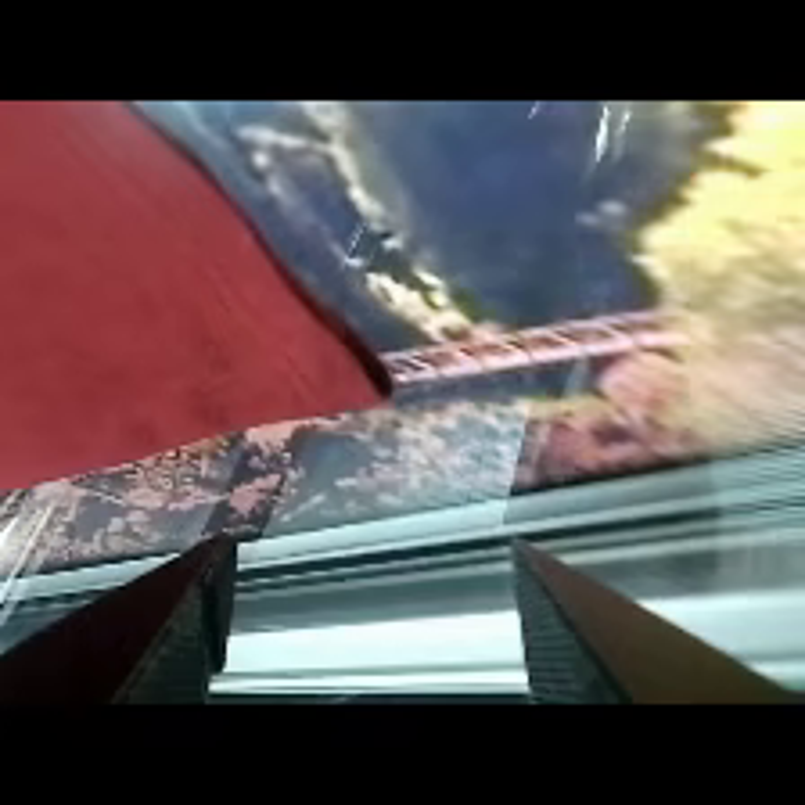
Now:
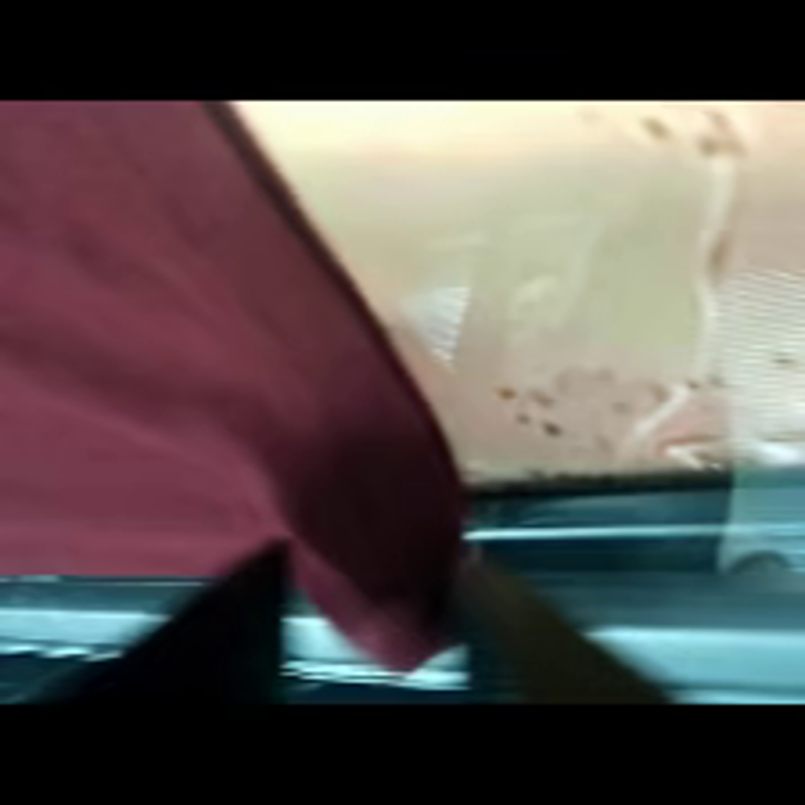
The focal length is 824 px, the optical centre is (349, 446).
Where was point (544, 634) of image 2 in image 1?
on the gripper
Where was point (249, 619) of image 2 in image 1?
on the gripper
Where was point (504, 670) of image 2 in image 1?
on the gripper
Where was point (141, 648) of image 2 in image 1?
on the gripper
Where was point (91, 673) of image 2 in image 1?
on the gripper
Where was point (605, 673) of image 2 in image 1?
on the gripper
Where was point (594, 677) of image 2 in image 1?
on the gripper
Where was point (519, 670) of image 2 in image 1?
on the gripper
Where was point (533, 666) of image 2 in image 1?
on the gripper
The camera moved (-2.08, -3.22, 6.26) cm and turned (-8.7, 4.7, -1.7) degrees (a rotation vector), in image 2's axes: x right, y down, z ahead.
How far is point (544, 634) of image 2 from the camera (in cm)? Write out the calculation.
In image 1: it moves with the camera, so can't triangulate
Depth by eye ~ 11.7 cm
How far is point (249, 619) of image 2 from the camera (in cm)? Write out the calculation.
In image 1: it moves with the camera, so can't triangulate
Depth by eye ~ 12.2 cm
